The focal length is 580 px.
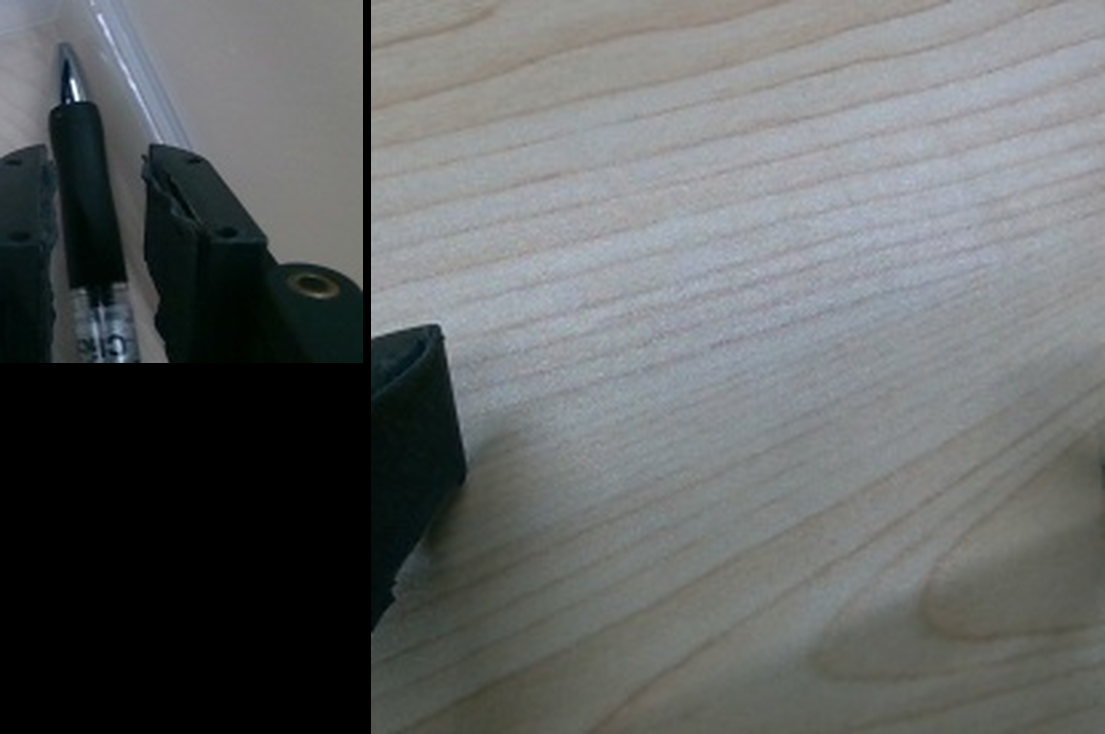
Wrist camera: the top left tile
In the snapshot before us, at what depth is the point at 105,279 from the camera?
97mm

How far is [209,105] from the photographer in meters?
0.147

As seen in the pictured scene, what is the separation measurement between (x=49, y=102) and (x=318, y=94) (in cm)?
7.1

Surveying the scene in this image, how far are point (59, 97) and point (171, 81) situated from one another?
0.030 m

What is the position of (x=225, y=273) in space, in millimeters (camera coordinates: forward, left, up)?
(76, -5, -11)

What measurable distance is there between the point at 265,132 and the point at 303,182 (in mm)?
15

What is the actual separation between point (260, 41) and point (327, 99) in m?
0.023

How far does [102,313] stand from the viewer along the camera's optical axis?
9.6cm

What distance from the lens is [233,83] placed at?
0.151 metres

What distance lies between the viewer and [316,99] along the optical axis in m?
0.160

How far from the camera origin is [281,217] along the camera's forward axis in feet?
0.478

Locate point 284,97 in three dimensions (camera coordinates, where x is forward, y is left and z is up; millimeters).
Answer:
(156, -25, 22)

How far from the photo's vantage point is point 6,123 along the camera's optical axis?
0.412ft

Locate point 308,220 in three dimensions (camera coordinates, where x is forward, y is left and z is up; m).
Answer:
(0.148, -0.029, -0.009)

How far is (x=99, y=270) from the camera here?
0.317 ft

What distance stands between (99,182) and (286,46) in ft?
0.263

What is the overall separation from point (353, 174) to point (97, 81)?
0.224ft

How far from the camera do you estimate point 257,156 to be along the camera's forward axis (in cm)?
14.8
